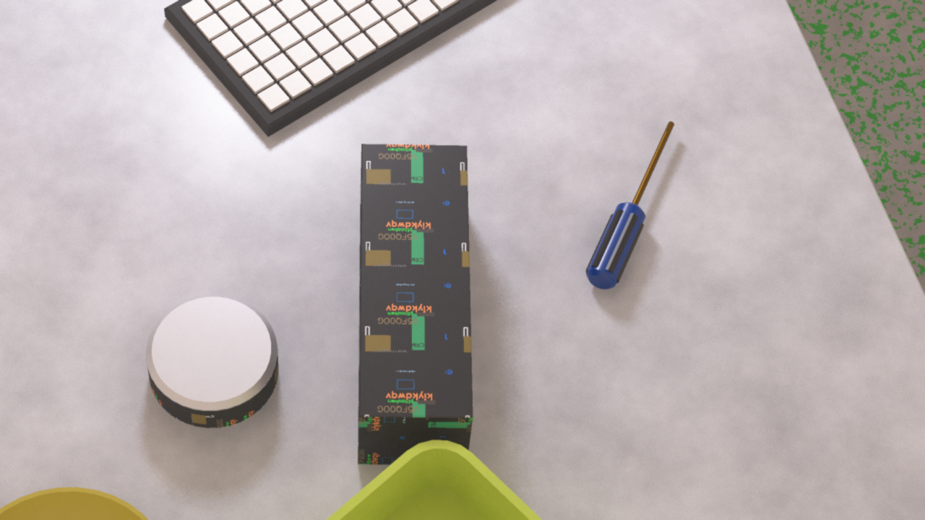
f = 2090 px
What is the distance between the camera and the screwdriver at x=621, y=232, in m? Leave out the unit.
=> 1.43
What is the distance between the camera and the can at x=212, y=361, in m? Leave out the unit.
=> 1.35
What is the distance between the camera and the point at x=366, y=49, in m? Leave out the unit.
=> 1.50
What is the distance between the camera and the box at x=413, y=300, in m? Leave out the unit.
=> 1.34
